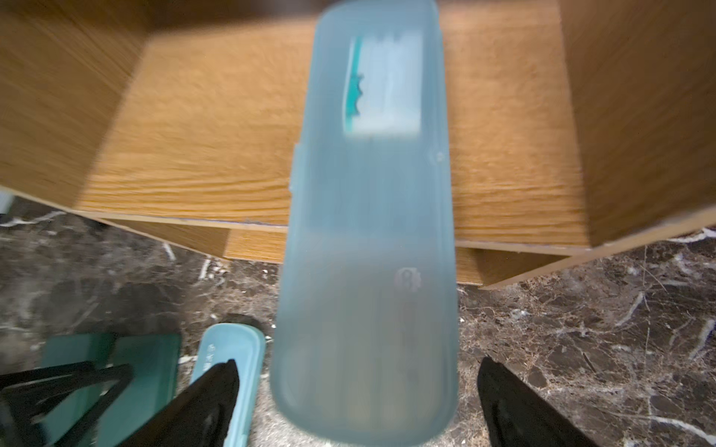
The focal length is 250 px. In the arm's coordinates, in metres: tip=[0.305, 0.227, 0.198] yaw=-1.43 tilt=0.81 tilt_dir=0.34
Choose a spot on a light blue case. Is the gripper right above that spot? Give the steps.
Light blue case: pixel (371, 275)
Where the gripper would land: (365, 361)
Gap right in the image ≈ 0.006 m
Gap up in the image ≈ 0.034 m
Image right, in the arm's axes = (cos(yaw), sin(yaw)) = (cos(-1.43), sin(-1.43)) = (0.140, -0.990)
Image up, in the arm's axes = (-sin(yaw), cos(yaw)) = (0.990, 0.140)
Move = gap right * image right + gap up * image up = 0.006 * (0.140, -0.990) + 0.034 * (0.990, 0.140) = (0.035, -0.001) m
Target = tip + move = (0.305, 0.227) + (0.035, -0.001) = (0.340, 0.226) m
Distance to move = sqrt(0.035^2 + (-0.001)^2) = 0.035 m
Lined up (within 0.02 m)? 0.035 >= 0.02, so no
